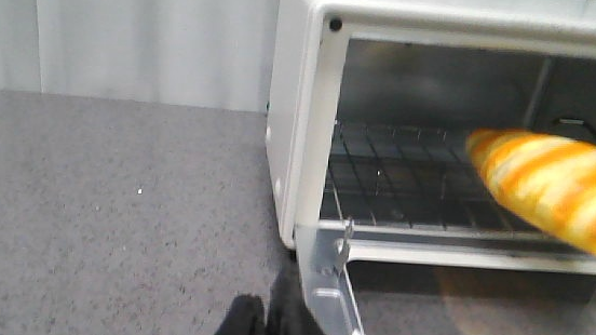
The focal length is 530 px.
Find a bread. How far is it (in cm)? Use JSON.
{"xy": [555, 182], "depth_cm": 34.6}
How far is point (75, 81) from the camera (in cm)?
71.6
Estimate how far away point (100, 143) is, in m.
0.594
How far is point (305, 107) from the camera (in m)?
0.345
